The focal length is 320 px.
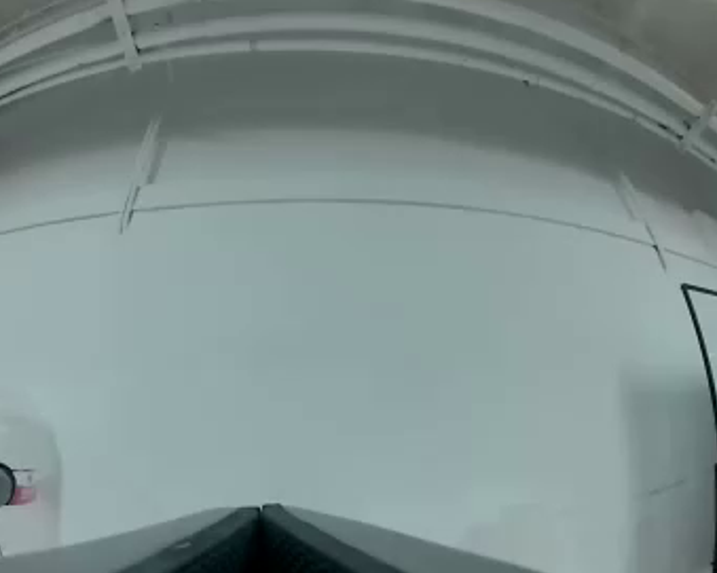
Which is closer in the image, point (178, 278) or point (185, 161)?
point (178, 278)

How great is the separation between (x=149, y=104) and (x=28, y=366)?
1696mm

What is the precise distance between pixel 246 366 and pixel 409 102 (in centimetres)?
179.7

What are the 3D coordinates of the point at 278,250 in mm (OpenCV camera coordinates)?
(-287, -137, 1152)

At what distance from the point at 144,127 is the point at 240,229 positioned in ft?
3.415

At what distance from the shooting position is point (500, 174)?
5.397ft

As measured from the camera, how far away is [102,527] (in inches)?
21.79

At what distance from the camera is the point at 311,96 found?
1798mm

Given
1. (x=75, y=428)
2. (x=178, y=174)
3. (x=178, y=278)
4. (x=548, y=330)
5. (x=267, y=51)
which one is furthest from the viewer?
(x=267, y=51)

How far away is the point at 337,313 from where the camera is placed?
104.8 cm

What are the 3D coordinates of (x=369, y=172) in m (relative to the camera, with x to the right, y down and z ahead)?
(0.059, -0.515, 1.475)

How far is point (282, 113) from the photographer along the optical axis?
5.486 ft

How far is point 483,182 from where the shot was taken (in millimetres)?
1569

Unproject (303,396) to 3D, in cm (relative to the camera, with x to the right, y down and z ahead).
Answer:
(-15.3, 32.0, 88.6)

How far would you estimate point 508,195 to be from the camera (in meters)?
1.536

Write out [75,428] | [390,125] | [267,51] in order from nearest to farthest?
[75,428], [390,125], [267,51]

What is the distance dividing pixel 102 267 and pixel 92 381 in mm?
480

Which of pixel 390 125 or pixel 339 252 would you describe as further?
pixel 390 125

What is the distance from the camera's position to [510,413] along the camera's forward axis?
3.171 ft

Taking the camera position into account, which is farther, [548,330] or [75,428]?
[548,330]

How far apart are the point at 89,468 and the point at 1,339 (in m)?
0.736

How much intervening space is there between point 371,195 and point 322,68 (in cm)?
129.1

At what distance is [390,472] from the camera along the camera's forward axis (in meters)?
0.810
